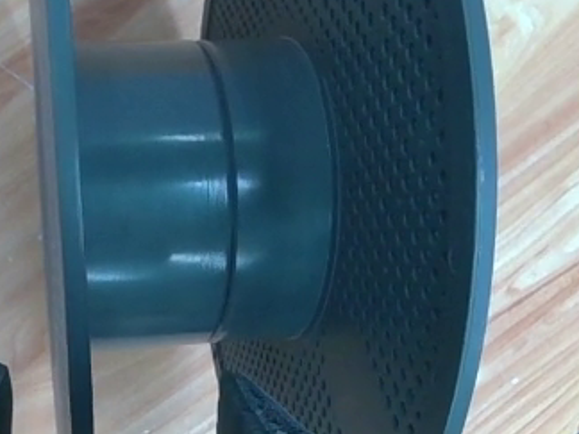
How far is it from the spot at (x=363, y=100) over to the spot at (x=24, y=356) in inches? approximately 7.2 in
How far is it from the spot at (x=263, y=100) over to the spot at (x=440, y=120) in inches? approximately 2.0 in
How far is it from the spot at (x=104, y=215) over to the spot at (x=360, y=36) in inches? approximately 2.7 in
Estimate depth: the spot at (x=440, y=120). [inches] approximately 6.2 in
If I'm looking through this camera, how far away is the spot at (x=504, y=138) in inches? approximately 14.0 in
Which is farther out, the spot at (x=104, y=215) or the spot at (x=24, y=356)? the spot at (x=24, y=356)
